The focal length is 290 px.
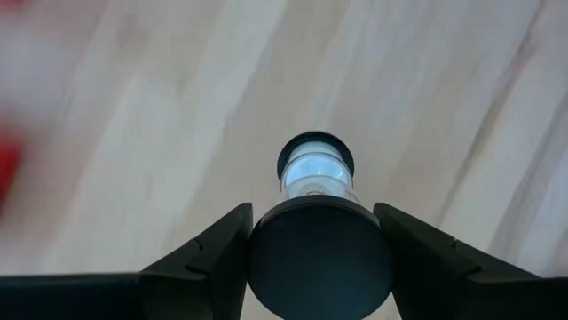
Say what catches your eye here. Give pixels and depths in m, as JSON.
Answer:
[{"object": "black lid", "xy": [319, 258], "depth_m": 0.087}]

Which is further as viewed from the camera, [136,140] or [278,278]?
[136,140]

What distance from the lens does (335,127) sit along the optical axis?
0.236 metres

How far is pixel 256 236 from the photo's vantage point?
8.6 cm

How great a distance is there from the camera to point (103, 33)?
0.809 feet

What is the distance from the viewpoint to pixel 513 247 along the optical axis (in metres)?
0.228

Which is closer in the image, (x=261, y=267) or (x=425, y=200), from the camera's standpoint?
(x=261, y=267)

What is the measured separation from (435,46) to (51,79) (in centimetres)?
32.8

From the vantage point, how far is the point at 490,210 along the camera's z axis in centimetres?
22.9

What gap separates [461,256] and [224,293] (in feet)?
0.189

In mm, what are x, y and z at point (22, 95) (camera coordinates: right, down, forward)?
(-230, -59, 249)

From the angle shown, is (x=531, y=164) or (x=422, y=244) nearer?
(x=422, y=244)

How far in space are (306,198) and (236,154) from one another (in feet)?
0.531

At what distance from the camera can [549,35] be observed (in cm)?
22.9

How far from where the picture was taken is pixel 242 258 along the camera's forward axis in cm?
8.7

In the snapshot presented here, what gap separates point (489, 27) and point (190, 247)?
280 mm

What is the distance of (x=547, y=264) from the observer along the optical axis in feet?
0.742

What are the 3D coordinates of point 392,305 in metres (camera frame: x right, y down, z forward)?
(0.086, 0.115, 0.232)
